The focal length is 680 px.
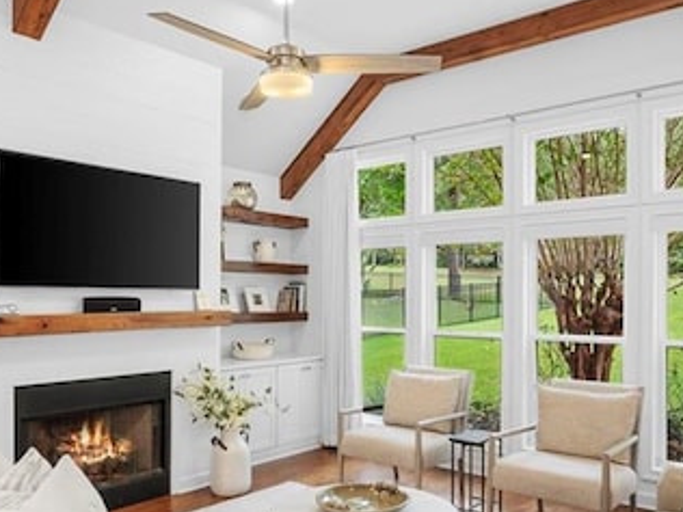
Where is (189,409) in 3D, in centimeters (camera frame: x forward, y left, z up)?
(483, 108, -109)

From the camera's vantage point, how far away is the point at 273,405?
583cm

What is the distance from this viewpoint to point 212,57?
5064mm

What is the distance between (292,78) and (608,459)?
245cm

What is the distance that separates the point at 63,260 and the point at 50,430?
106cm

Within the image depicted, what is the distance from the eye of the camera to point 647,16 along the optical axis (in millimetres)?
4586

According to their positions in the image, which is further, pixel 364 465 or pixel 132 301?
pixel 364 465

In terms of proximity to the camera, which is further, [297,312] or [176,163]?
[297,312]

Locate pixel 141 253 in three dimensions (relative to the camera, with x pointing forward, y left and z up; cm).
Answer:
(461, 135, 1)

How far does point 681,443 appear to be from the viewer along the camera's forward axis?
179 inches

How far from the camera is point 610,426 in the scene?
3.92 m

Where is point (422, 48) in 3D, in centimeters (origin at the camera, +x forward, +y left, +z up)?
(548, -66, 167)

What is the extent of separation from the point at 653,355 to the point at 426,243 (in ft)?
6.62

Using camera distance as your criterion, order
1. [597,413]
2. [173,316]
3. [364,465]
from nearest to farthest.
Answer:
1. [597,413]
2. [173,316]
3. [364,465]

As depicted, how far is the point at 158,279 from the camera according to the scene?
471 cm

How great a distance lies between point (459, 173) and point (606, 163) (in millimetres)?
1231

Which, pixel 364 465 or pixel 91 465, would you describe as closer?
pixel 91 465

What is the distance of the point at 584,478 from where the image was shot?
352 centimetres

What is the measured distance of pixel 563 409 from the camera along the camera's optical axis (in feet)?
13.5

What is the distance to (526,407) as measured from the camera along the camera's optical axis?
17.0 ft

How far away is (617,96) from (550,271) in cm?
135

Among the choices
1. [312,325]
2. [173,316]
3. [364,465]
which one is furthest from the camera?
[312,325]

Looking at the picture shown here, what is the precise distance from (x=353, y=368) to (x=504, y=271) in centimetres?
166
